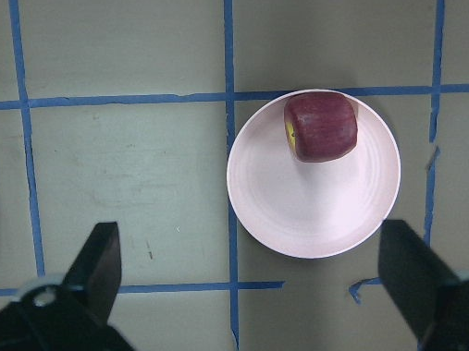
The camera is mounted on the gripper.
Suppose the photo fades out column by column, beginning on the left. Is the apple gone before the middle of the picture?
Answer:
no
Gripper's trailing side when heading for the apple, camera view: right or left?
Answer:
left
